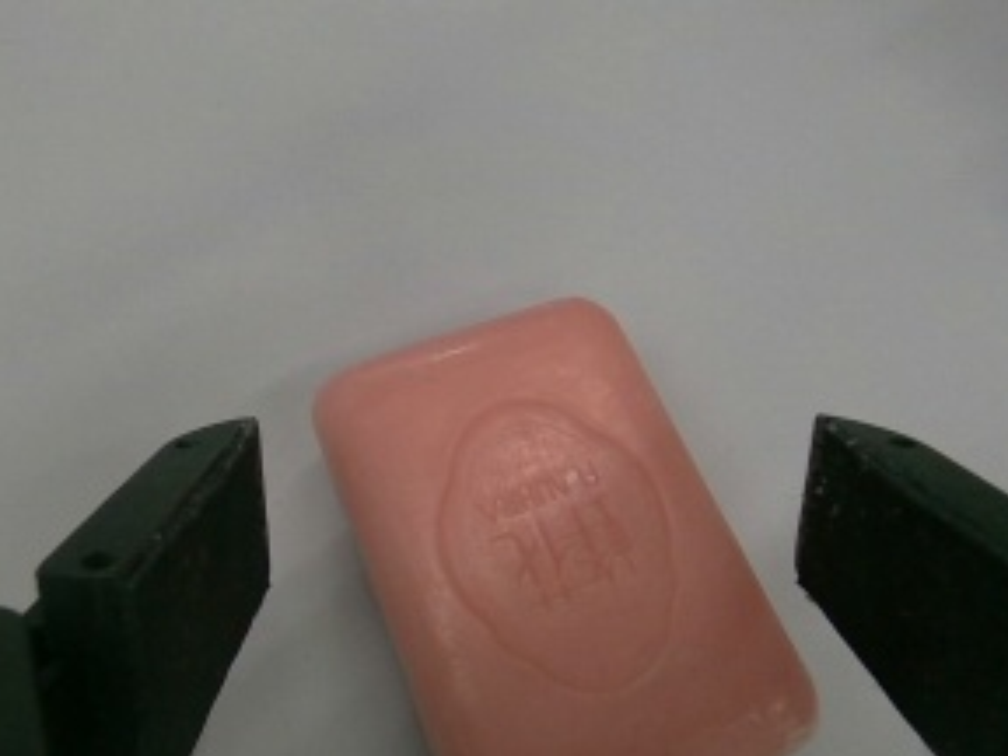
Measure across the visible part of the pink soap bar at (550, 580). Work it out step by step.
True size ≈ 5.0 cm
Edges: (394, 636), (724, 518)
Apparent size = √((724 - 394)² + (636 - 518)²) = 350 px
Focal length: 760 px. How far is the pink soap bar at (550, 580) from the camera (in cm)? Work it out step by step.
Distance = focal length · true size / apparent size = 760 · 5.0 / 350 = 10.9 cm
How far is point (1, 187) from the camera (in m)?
0.160
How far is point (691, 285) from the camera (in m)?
0.158
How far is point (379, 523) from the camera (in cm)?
10.9
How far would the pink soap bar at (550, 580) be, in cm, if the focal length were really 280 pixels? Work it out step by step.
Distance = focal length · true size / apparent size = 280 · 5.0 / 350 = 4.0 cm
